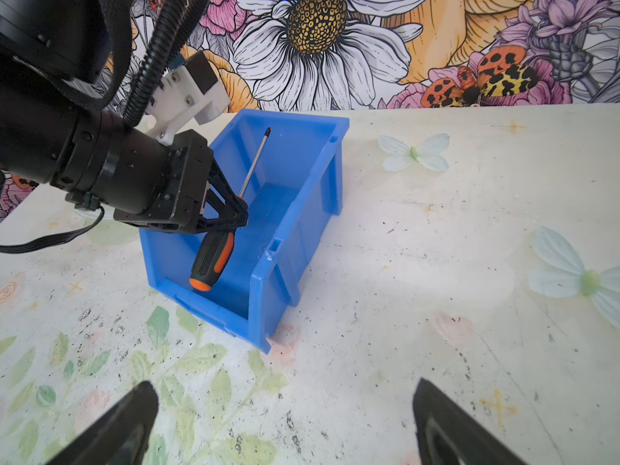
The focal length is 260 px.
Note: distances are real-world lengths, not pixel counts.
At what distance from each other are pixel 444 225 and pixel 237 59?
470 millimetres

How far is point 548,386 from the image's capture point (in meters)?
0.239

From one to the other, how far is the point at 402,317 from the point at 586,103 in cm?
45.1

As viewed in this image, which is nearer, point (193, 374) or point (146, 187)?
point (146, 187)

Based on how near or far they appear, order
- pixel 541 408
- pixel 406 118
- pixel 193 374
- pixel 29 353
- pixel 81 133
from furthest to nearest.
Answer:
pixel 406 118 → pixel 29 353 → pixel 193 374 → pixel 541 408 → pixel 81 133

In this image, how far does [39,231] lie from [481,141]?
774mm

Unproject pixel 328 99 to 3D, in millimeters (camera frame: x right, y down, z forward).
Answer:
(33, -245, 534)

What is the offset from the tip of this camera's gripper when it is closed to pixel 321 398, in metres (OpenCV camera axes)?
(0.021, 0.096, 0.156)

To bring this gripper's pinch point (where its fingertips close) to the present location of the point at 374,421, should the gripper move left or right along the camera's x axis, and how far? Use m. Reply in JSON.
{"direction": "right", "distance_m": 0.067}

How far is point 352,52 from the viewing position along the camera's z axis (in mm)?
463

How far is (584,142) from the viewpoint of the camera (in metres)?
0.391

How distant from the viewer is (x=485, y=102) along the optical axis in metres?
0.483

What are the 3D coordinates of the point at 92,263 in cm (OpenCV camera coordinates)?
(-35.2, 4.7, 38.2)

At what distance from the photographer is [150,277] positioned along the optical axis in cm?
26.9

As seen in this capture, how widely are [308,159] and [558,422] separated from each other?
1.101ft

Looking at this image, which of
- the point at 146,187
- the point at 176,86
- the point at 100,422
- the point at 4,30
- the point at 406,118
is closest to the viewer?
the point at 100,422

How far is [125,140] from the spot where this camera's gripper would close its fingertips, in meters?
0.172

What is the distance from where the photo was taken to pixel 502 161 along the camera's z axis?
0.391m

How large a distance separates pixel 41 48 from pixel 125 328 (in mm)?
304

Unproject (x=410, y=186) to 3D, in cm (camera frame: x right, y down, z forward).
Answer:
(13.8, -5.9, 38.6)

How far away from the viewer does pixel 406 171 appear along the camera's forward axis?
404 mm

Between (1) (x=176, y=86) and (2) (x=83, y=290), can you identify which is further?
(2) (x=83, y=290)

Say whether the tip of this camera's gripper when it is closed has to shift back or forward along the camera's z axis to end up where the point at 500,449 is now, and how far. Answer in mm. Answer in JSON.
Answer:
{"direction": "back", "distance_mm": 28}

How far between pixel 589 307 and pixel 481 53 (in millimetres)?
354

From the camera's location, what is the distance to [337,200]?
34.8cm

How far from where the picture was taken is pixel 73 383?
0.909 ft
